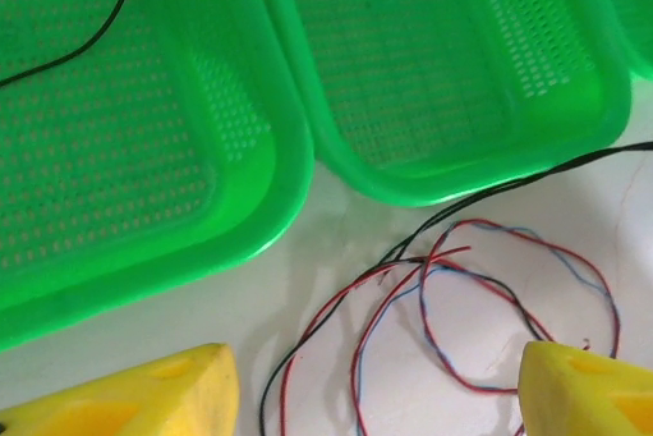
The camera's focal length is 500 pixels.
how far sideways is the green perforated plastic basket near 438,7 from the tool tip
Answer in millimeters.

For the fingers to line up with the green perforated plastic basket near 438,7, the hand should shift 58 mm right.

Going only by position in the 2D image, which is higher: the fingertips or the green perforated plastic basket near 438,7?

The green perforated plastic basket near 438,7 is higher in the 2D image.

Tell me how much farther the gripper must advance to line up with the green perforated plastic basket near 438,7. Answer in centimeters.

Along the gripper's pointing direction, the green perforated plastic basket near 438,7 lies ahead of the fingertips by 41.1 cm.

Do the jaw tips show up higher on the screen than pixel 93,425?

Yes.

